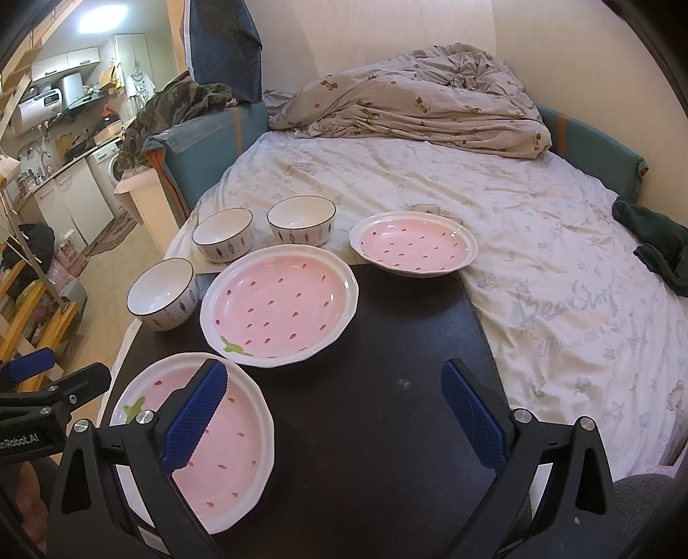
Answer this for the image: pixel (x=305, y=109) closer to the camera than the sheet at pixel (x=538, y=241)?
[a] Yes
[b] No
[b]
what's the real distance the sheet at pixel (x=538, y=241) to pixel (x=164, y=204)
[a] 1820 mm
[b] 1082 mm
[b]
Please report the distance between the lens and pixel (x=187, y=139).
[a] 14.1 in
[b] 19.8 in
[b]
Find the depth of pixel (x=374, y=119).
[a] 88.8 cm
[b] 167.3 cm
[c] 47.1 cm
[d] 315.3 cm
[a]
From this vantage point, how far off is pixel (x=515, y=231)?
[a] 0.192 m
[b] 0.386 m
[b]
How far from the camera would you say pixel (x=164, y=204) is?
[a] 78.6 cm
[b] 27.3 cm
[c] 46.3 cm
[a]
